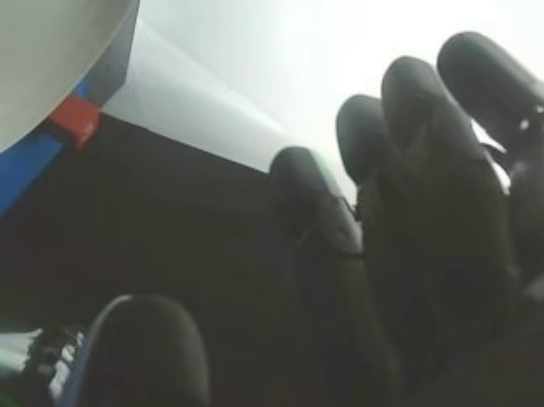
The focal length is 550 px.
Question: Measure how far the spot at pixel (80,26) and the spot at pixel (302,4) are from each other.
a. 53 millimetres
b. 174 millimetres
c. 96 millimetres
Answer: b. 174 millimetres

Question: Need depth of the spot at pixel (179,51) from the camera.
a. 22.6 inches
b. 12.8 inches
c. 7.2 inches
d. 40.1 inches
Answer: a. 22.6 inches

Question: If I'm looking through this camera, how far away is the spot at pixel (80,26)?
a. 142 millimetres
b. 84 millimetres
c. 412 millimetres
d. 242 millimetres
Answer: c. 412 millimetres

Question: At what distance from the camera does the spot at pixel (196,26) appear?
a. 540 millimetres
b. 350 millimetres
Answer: a. 540 millimetres

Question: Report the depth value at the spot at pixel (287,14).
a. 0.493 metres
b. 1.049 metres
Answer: a. 0.493 metres

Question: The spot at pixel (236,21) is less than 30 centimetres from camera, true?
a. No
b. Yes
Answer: a. No

